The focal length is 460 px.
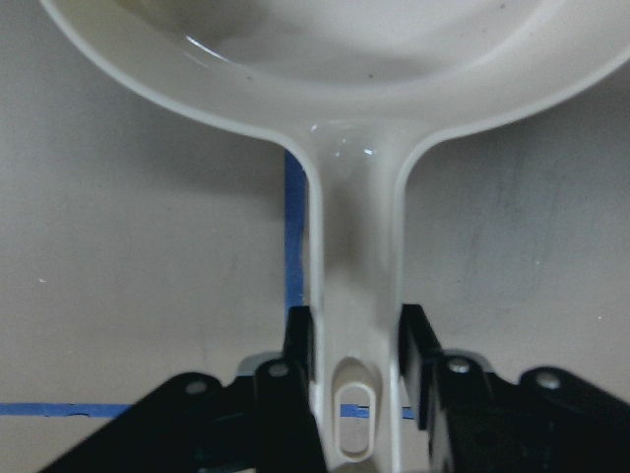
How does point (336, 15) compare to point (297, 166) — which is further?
point (297, 166)

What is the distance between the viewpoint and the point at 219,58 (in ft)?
0.610

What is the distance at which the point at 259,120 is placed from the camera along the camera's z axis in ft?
0.519

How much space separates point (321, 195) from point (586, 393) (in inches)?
3.75

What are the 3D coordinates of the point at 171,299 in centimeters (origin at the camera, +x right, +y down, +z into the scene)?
(-7.9, 3.4, 24.2)

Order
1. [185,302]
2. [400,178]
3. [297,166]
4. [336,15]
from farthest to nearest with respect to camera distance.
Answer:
[185,302] → [297,166] → [336,15] → [400,178]

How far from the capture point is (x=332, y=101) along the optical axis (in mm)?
185

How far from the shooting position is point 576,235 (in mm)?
235

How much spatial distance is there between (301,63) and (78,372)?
0.206 m

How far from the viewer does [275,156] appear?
0.217 metres

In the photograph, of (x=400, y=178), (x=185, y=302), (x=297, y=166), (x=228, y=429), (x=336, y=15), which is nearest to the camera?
(x=228, y=429)

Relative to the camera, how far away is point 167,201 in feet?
0.732

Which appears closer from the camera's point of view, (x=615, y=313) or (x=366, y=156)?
(x=366, y=156)

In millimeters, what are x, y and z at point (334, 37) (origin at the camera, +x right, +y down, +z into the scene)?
(4, -80, 186)

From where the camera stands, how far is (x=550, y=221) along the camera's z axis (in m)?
0.232

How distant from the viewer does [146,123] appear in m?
0.210

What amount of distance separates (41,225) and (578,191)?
0.265 metres

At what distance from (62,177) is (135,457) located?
0.572 feet

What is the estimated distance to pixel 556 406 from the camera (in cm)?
9.7

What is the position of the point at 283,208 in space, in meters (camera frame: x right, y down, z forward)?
(-0.019, -0.013, 0.225)

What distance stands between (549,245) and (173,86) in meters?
0.194

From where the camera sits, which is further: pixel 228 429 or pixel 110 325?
pixel 110 325

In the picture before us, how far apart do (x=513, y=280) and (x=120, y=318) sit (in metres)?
0.209
